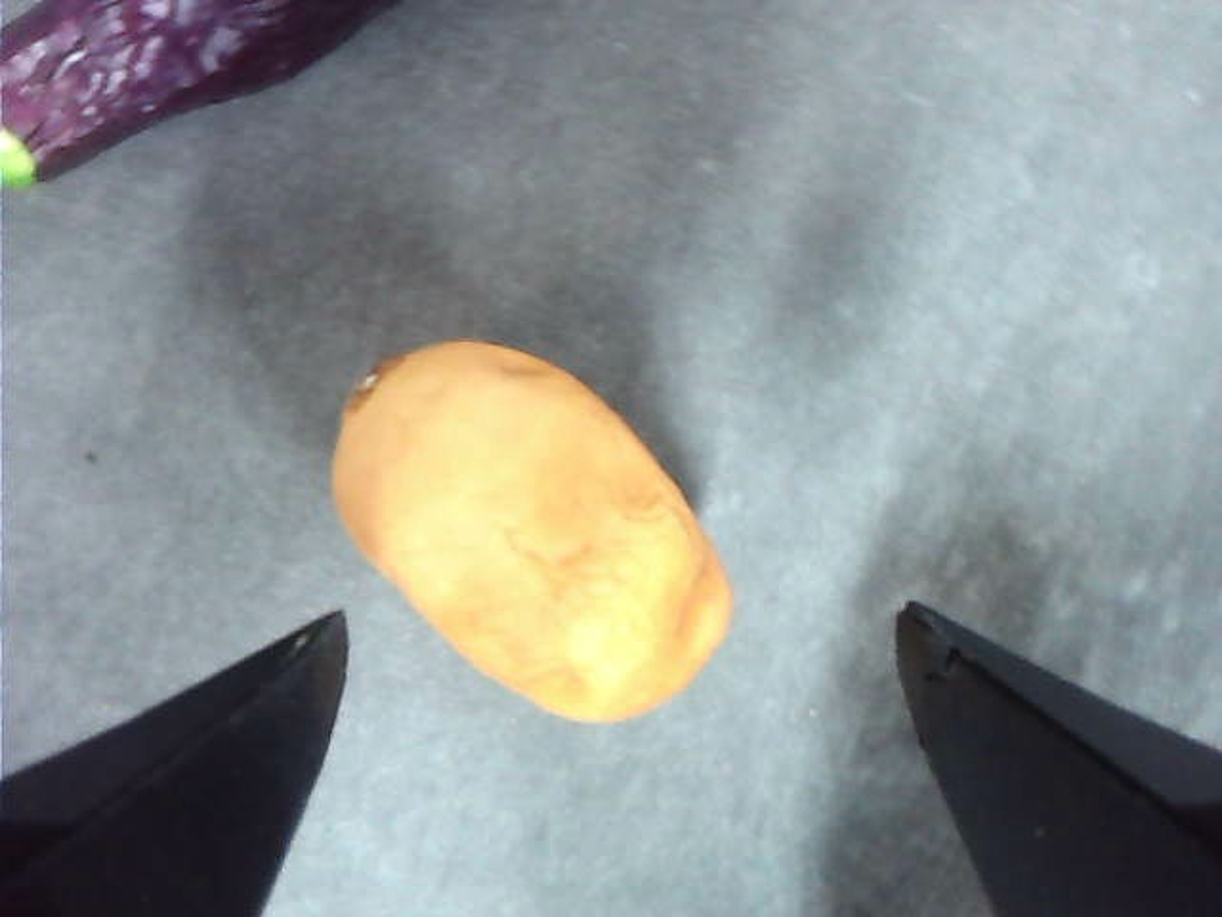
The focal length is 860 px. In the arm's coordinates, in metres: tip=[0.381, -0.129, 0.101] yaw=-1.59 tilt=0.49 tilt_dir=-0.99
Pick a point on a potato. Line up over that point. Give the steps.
Potato: at (527, 530)
Where the gripper would land: (558, 591)
Offset right in the image ≈ -0.005 m
Offset up in the image ≈ 0.012 m
Image right, in the arm's axes = (cos(yaw), sin(yaw)) = (cos(-1.59), sin(-1.59)) = (-0.019, -1.000)
Image up, in the arm's axes = (-sin(yaw), cos(yaw)) = (1.000, -0.019)
Move = offset right × image right + offset up × image up = -0.005 × (-0.019, -1.000) + 0.012 × (1.000, -0.019) = (0.012, 0.005) m
Goal = tip + move = (0.381, -0.129) + (0.012, 0.005) = (0.393, -0.124) m
Distance to move = √(0.012² + 0.005²) = 0.013 m
Lined up already (within 0.02 m)? 0.013 < 0.02, so yes
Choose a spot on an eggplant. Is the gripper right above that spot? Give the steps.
Eggplant: at (151, 67)
Where the gripper would land: (558, 591)
Offset right in the image ≈ -0.064 m
Offset up in the image ≈ 0.094 m
Image right, in the arm's axes = (cos(yaw), sin(yaw)) = (cos(-1.59), sin(-1.59)) = (-0.019, -1.000)
Image up, in the arm's axes = (-sin(yaw), cos(yaw)) = (1.000, -0.019)
Move = offset right × image right + offset up × image up = -0.064 × (-0.019, -1.000) + 0.094 × (1.000, -0.019) = (0.095, 0.062) m
Goal = tip + move = (0.381, -0.129) + (0.095, 0.062) = (0.476, -0.067) m
Distance to move = √(0.095² + 0.062²) = 0.113 m
Lined up (within 0.02 m)? 0.113 ≥ 0.02, so no
